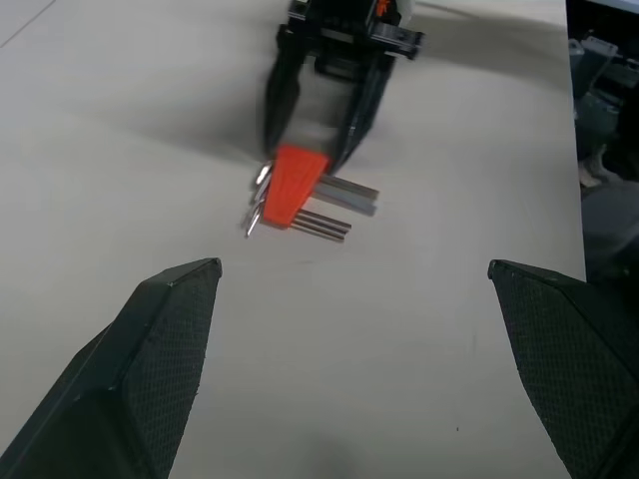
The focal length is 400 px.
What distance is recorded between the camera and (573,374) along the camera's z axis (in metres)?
0.07

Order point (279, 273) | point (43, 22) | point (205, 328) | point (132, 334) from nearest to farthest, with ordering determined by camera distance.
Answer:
point (132, 334)
point (205, 328)
point (279, 273)
point (43, 22)

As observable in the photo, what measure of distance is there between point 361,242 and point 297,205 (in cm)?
4.0

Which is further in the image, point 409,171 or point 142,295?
point 409,171

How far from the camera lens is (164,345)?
68 mm

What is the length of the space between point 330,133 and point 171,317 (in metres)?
0.19

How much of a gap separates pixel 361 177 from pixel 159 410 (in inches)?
7.18

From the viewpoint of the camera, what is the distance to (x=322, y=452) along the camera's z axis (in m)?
0.14

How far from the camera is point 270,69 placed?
26.8cm

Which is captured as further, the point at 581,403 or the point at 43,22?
the point at 43,22

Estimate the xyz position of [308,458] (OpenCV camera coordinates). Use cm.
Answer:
(-0.4, 7.4, 13.4)

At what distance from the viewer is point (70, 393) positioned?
2.18 inches

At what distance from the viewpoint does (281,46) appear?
22.9cm

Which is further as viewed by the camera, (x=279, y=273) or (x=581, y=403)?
(x=279, y=273)

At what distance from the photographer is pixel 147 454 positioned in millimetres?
62

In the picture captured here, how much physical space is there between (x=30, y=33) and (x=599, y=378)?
0.38m

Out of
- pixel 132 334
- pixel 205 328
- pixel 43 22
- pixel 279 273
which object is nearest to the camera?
pixel 132 334

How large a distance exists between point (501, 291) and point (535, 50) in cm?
29.4

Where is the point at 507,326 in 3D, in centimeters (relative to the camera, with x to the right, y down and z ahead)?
(4.5, 2.0, 9.4)

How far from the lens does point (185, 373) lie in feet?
0.25

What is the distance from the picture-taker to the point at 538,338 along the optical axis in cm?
8.1

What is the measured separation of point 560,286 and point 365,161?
16.9 centimetres

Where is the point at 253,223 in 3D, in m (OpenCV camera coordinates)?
(-0.035, -0.010, 0.208)
